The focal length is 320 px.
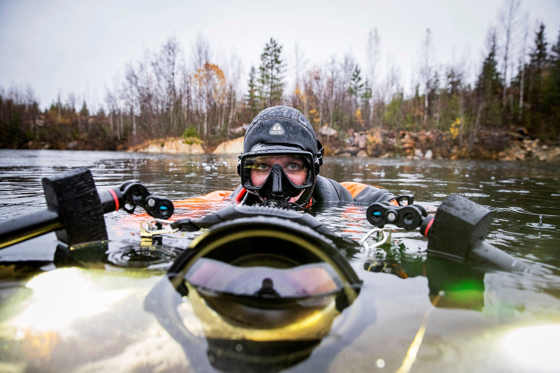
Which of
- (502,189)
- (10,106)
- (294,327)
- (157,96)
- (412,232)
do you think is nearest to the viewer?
(294,327)

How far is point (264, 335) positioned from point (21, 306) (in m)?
1.04

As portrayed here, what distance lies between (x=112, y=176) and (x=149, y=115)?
41591mm

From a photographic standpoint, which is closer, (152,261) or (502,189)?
(152,261)

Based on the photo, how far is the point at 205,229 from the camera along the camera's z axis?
234 cm

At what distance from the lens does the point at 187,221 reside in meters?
1.96

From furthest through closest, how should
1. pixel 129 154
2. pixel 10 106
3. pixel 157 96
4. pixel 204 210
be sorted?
pixel 10 106, pixel 157 96, pixel 129 154, pixel 204 210

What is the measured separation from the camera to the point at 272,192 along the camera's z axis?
3.06m

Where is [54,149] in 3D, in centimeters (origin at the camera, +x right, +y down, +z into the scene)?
(-2948, -480, 4178)

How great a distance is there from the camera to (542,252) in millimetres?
2240

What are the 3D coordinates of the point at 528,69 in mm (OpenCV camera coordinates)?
(30646, -14366, 39344)

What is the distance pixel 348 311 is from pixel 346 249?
0.85 meters

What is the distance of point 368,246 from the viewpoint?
186cm

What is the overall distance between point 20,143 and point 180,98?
26333mm

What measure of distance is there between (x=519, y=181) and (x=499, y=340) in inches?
373

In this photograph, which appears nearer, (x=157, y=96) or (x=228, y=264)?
(x=228, y=264)

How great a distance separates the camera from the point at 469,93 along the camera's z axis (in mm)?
40219

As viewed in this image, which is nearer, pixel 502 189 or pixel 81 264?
pixel 81 264

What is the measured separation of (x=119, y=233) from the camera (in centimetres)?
251

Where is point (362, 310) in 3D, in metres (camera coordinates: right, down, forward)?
(0.34, 0.51, 1.31)

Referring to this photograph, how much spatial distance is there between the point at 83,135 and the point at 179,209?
2100 inches

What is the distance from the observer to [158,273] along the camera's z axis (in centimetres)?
164

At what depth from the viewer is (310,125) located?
4199 millimetres
